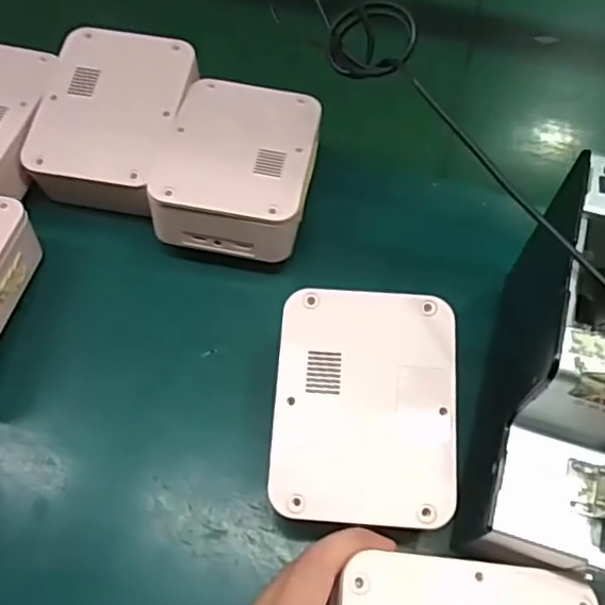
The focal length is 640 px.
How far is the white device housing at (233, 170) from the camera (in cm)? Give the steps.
Edge pixels: (246, 84), (216, 252)
Physical span ≈ 11.9 cm
Span in the image = √((246 − 216)² + (252 − 84)²) = 171 px
Depth = focal length × physical span / span in the image = 640 × 11.9 / 171 = 44.5 cm
